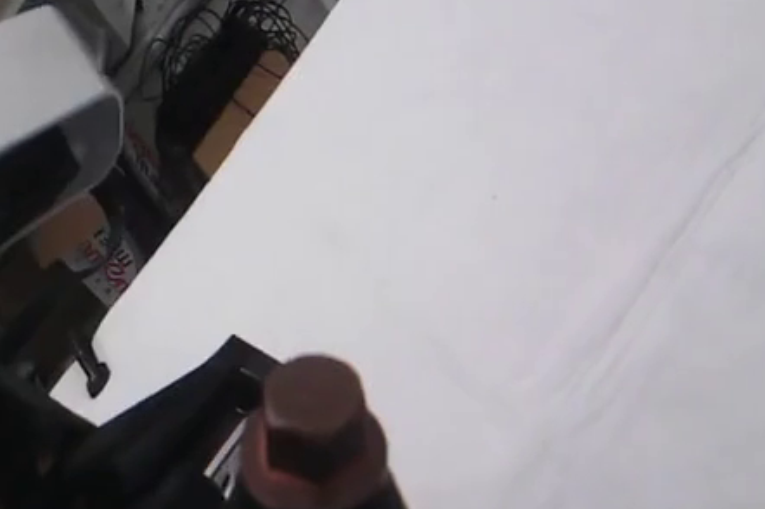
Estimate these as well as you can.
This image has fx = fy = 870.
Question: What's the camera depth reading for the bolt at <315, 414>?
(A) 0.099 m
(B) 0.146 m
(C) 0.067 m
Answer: A

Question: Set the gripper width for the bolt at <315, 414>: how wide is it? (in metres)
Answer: 0.012 m

